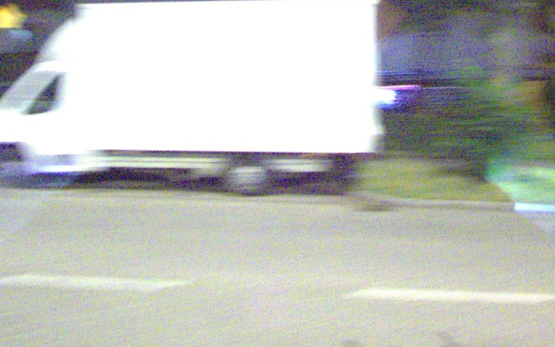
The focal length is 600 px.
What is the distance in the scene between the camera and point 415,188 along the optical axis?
377 inches

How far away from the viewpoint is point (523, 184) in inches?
378

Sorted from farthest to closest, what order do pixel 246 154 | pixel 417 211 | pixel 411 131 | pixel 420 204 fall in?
1. pixel 411 131
2. pixel 246 154
3. pixel 420 204
4. pixel 417 211

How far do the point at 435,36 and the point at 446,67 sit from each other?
1209 mm

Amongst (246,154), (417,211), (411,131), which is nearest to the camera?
(417,211)

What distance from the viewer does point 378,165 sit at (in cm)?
1114

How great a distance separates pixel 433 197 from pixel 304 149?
7.07 feet

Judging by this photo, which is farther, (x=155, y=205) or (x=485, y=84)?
(x=485, y=84)

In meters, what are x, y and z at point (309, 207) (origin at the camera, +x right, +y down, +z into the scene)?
(0.45, 0.45, 8.46)

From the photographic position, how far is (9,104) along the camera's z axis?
1012 centimetres

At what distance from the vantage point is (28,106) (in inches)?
391

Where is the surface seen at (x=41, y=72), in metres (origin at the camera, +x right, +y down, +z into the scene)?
(-3.99, -1.65, 9.99)

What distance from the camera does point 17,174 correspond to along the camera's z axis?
10.3 m

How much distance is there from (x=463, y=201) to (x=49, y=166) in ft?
22.1

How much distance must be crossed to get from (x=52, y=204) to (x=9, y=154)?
222 cm

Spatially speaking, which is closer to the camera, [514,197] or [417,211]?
[417,211]

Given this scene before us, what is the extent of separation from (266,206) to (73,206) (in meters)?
2.75

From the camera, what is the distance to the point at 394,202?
908 centimetres

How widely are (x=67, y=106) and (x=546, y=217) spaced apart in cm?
749

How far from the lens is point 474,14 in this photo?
21.8 m

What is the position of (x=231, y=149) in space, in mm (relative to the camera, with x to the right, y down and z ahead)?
(-728, -382, 9616)

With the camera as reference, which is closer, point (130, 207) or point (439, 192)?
point (130, 207)

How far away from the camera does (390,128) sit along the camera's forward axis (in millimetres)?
14327
